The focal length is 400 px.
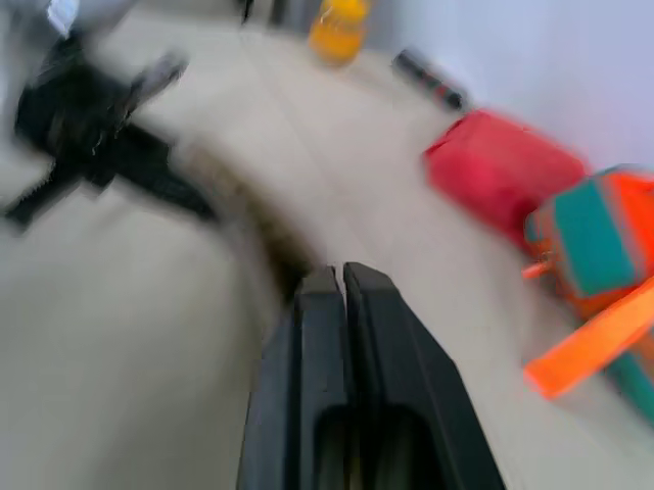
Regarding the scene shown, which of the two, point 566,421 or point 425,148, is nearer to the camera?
point 566,421

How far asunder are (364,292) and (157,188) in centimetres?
16.4

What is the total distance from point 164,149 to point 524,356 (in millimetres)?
295

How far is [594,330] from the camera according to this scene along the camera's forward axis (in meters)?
0.285

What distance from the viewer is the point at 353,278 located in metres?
0.082

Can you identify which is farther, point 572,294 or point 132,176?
point 572,294

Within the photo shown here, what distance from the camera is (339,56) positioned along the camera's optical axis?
60.3 cm

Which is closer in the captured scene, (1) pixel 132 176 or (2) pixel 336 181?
(1) pixel 132 176

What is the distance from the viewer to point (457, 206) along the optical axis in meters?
0.449

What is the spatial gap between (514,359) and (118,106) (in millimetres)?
311

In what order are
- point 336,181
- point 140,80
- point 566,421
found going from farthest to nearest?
point 336,181
point 566,421
point 140,80

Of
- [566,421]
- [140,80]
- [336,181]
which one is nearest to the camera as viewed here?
[140,80]

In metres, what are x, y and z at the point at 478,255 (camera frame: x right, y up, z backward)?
(0.153, -0.011, -0.393)

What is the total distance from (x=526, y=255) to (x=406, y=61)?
17.50 inches

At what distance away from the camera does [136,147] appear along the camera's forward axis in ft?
0.663

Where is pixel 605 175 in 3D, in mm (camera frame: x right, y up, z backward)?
(248, 61, -349)

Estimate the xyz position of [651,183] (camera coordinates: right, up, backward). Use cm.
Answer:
(27.4, 5.1, -33.1)

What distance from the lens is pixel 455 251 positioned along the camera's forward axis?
1.271ft

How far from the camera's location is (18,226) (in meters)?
0.187

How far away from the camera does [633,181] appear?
336 millimetres

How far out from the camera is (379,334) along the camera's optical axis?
0.065m

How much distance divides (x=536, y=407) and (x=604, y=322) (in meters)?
0.078

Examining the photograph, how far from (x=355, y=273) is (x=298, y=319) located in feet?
0.064
